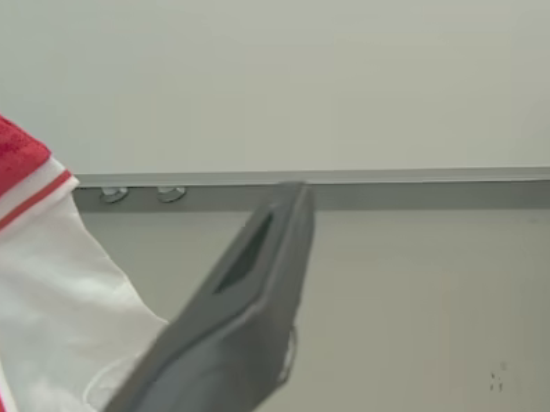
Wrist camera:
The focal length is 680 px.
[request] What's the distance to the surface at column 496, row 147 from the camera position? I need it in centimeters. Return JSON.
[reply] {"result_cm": 75.8}
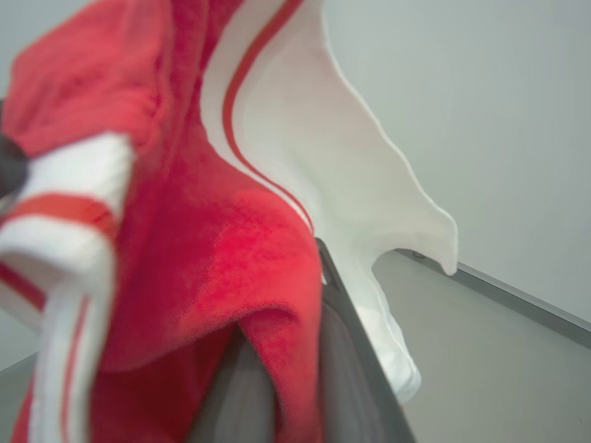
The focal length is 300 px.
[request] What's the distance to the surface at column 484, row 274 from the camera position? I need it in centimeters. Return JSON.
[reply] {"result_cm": 69.5}
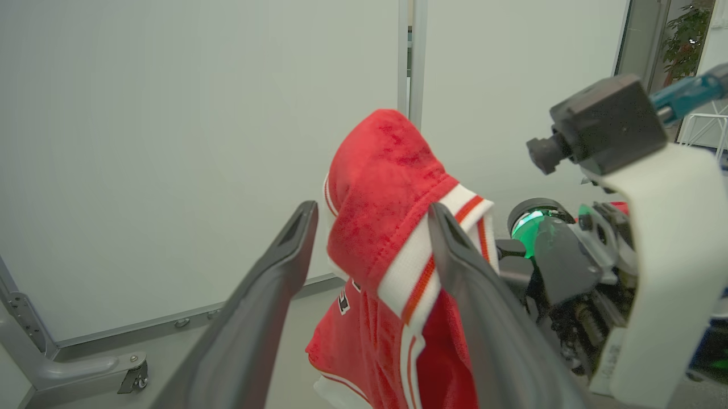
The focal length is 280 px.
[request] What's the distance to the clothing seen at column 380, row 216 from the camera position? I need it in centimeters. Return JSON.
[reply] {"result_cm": 10.8}
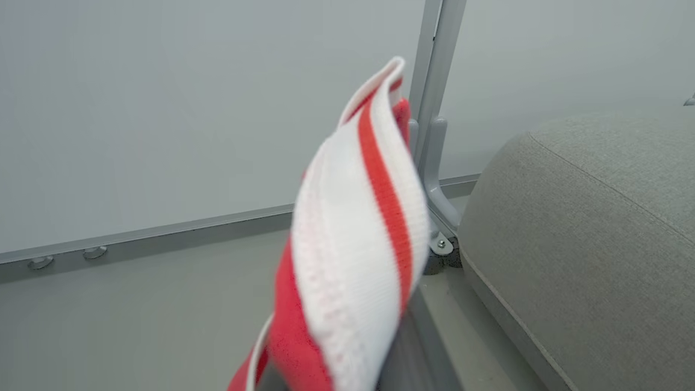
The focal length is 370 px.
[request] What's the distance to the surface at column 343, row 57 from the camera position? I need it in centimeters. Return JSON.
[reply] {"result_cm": 59.2}
